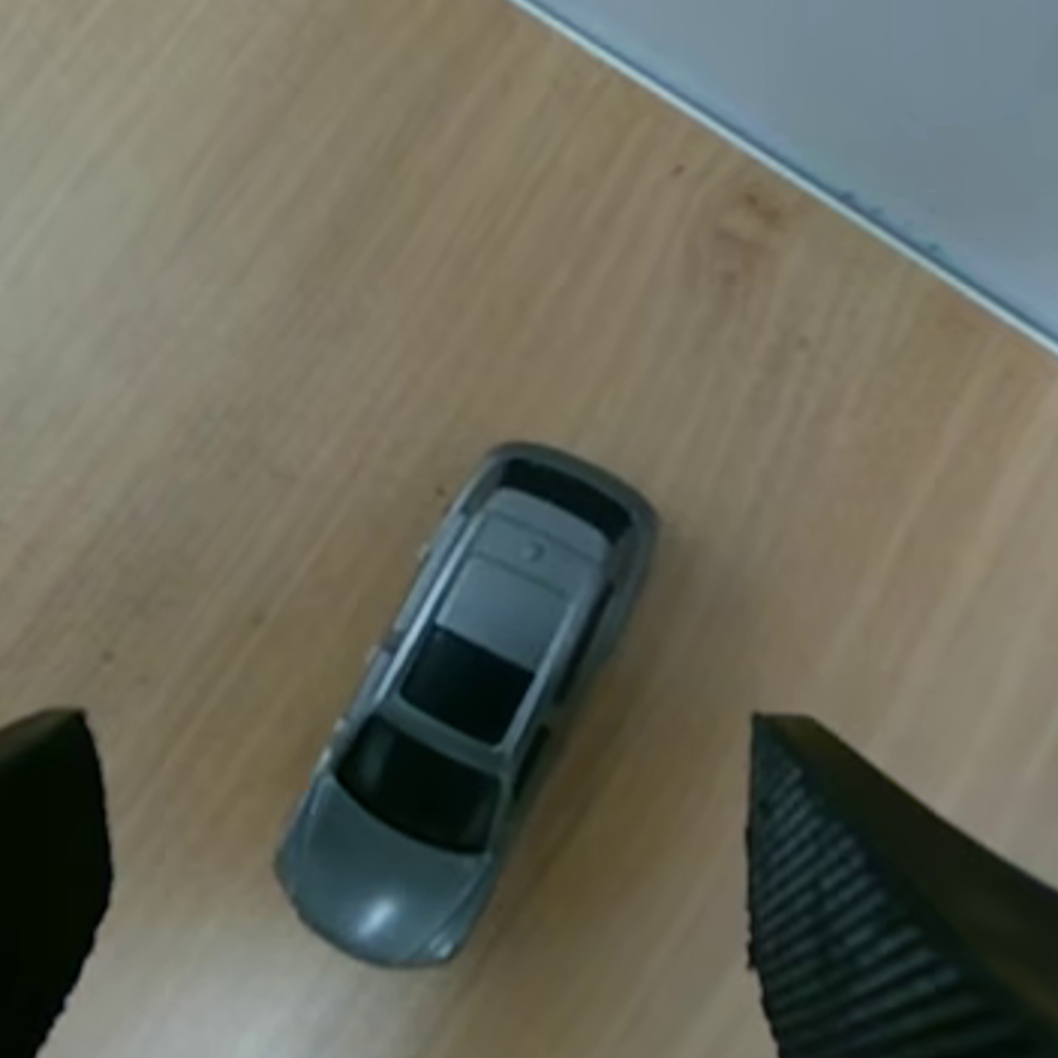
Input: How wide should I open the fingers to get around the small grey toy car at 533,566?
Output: roughly 2.5 centimetres
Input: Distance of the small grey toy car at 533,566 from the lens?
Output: roughly 13.9 centimetres
